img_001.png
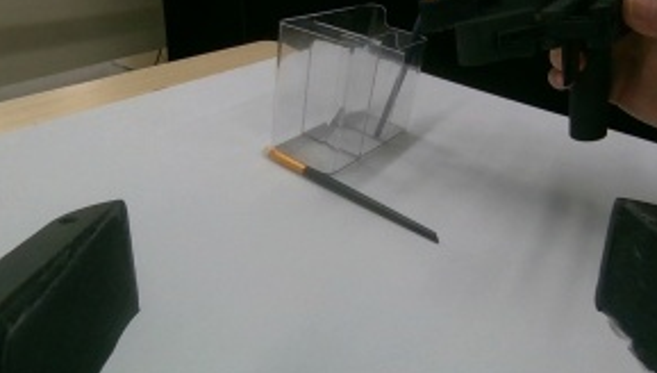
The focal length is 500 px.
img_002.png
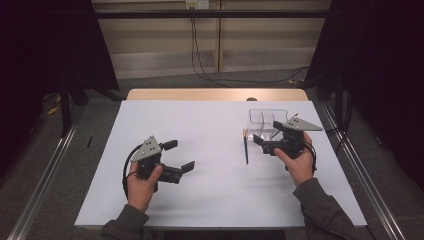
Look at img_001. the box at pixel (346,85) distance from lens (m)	0.337
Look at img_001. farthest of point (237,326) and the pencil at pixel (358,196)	pencil at pixel (358,196)
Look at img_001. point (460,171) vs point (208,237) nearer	point (208,237)
